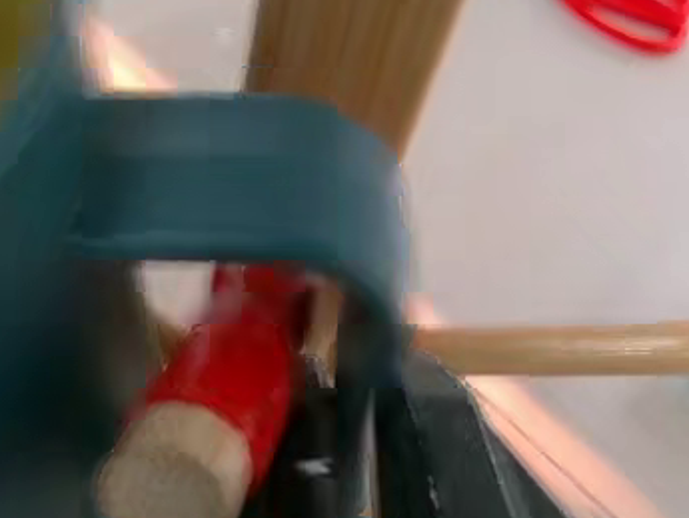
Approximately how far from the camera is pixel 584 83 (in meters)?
0.41

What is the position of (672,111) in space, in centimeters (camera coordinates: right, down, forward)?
(16.0, -7.2, 40.8)

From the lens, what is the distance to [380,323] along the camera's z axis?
73 millimetres

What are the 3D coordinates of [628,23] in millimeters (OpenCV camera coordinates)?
(152, -127, 448)

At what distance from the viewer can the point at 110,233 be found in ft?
0.20

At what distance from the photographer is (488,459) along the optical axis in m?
0.07

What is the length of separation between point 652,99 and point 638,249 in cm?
11.2

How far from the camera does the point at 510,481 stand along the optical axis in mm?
70

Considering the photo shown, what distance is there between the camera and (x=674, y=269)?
32.9 cm

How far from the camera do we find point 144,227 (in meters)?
0.06

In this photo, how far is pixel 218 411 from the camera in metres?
0.06

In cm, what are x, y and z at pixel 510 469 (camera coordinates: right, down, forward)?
(1.5, 1.9, 7.2)

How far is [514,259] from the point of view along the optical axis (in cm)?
31.1
